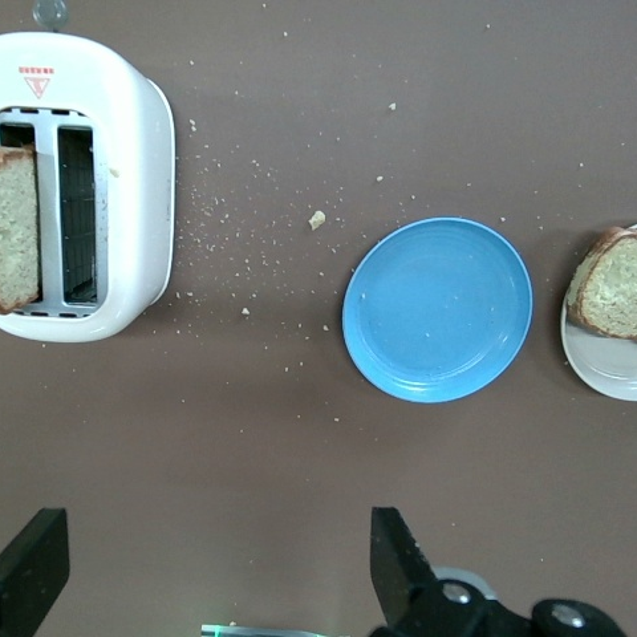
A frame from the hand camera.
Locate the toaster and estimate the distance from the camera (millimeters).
137,173, 374 millimeters
